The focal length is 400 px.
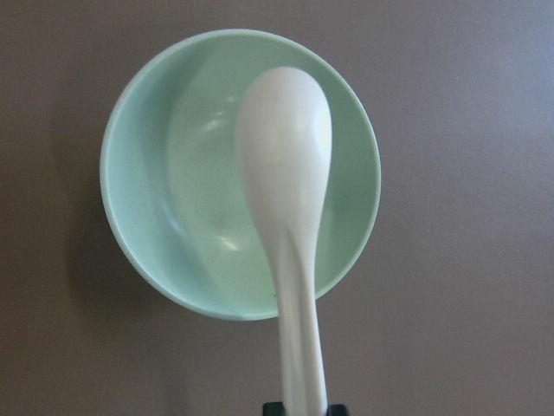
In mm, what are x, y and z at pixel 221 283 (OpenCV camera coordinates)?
(-30, 39, 214)

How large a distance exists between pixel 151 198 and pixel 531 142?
0.298 metres

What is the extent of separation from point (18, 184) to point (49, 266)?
0.145 ft

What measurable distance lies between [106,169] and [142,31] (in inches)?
3.86

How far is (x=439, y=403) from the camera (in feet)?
0.961

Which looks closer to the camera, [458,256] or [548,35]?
[458,256]

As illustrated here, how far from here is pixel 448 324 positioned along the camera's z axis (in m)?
0.296

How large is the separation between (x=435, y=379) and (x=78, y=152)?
10.99 inches

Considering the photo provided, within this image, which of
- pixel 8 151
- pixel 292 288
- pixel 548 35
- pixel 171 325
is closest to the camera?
pixel 292 288

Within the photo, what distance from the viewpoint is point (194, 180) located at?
0.744ft

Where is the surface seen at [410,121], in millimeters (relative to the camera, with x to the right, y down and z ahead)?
(94, -62, 284)

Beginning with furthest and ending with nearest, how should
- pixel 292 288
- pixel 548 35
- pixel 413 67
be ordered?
1. pixel 548 35
2. pixel 413 67
3. pixel 292 288

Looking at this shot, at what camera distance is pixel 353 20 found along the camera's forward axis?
10.54 inches

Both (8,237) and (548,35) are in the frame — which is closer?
(8,237)

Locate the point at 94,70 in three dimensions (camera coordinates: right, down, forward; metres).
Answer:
(-0.097, -0.074, 0.214)

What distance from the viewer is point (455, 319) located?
0.978ft

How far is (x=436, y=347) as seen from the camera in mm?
292

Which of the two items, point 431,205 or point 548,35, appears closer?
point 431,205

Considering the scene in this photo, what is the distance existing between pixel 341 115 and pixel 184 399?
0.593 feet

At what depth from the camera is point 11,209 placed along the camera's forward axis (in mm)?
201

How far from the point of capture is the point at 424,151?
0.946 feet

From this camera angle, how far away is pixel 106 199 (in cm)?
16.7

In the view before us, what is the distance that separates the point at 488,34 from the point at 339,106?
0.183 meters
